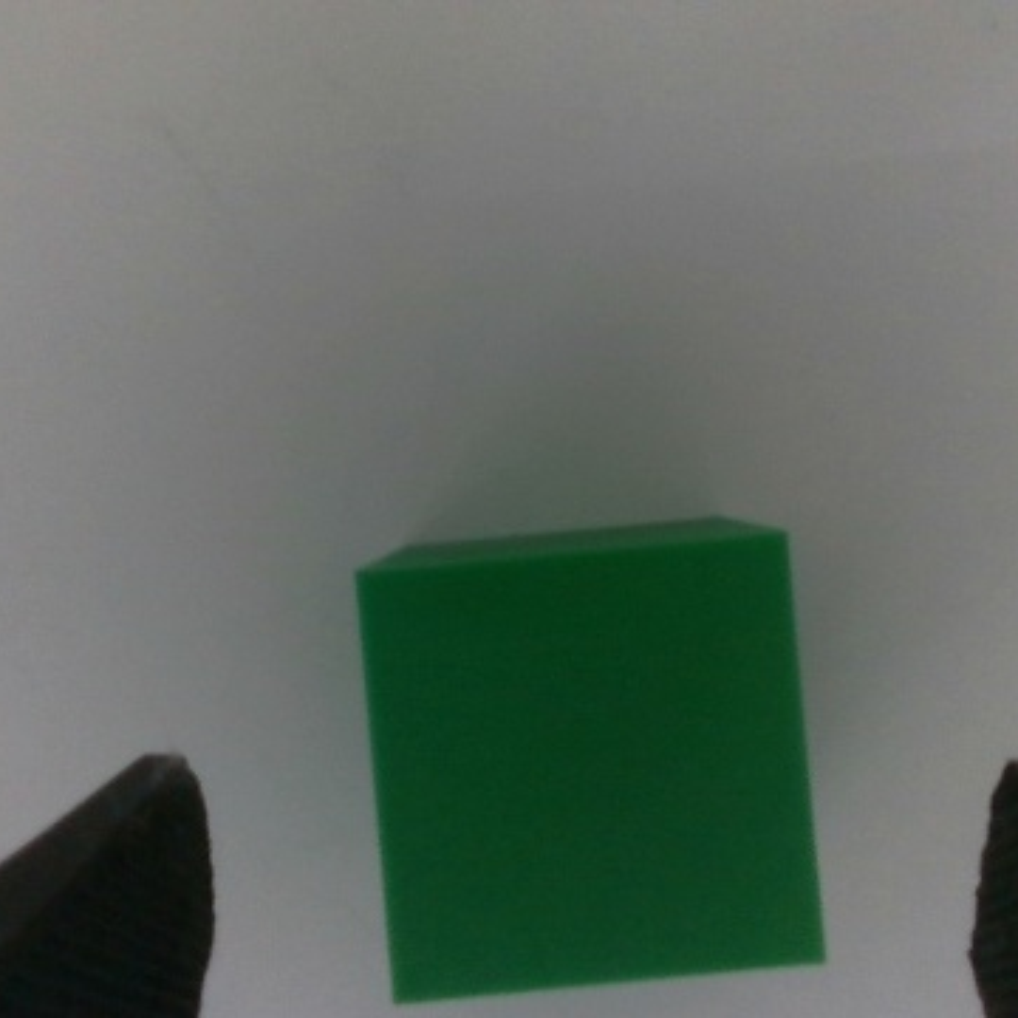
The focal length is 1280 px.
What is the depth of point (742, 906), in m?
0.15
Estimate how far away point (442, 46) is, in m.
0.19
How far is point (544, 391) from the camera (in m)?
0.20
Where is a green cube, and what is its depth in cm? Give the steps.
Location: (600, 861)
Endpoints: (376, 777), (804, 737)
Apparent span = sqrt((804 - 376)**2 + (777 - 737)**2) = 430 px
Actual span ~ 5.0 cm
Distance from the camera = focal length * actual span / apparent span = 1280 * 5.0 / 430 = 14.9 cm
